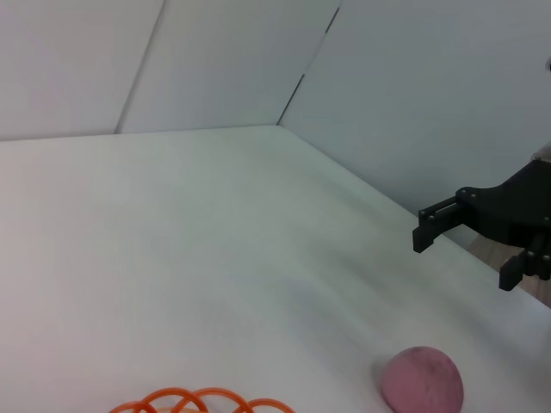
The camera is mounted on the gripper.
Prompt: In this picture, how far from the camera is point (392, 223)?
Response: The range from the camera to point (392, 223) is 75.0 centimetres.

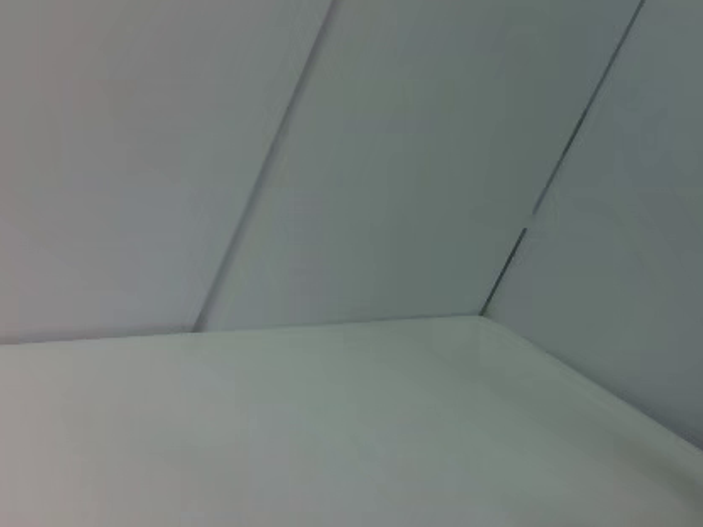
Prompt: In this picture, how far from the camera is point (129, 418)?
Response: The range from the camera to point (129, 418) is 52.0 centimetres.

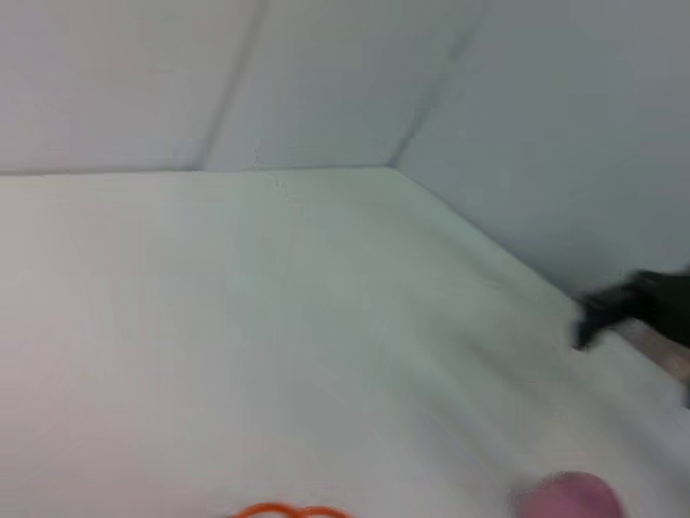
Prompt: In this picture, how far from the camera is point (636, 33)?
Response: The range from the camera to point (636, 33) is 74.5 centimetres.

